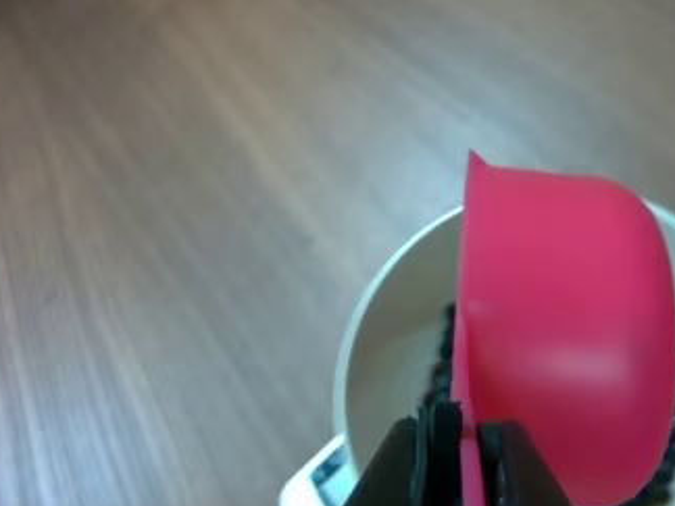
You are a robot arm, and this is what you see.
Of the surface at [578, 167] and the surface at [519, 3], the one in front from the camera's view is the surface at [578, 167].
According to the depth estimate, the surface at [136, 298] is 49.6 cm from the camera.
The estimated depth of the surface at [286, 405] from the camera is 41.2 cm.
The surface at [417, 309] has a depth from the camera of 32.1 cm.
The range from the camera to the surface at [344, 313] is 42.4 cm.
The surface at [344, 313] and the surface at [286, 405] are 6.2 cm apart.
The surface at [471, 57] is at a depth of 47.3 cm.
